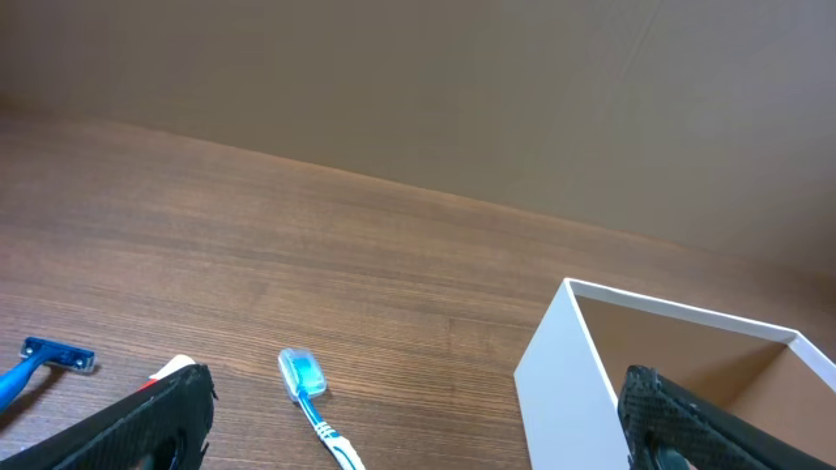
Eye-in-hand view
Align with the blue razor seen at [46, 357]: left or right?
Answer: Left.
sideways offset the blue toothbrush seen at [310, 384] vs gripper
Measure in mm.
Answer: Left: 71 millimetres.
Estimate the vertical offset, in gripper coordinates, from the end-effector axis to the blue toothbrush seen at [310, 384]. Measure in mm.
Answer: Down: 139 millimetres.
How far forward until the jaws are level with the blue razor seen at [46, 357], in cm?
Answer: 12.0 centimetres.
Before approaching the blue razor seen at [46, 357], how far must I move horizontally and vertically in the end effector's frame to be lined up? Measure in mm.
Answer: Left: 220 millimetres, down: 101 millimetres.
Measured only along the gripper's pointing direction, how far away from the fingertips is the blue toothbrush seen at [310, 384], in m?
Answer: 0.137 metres.
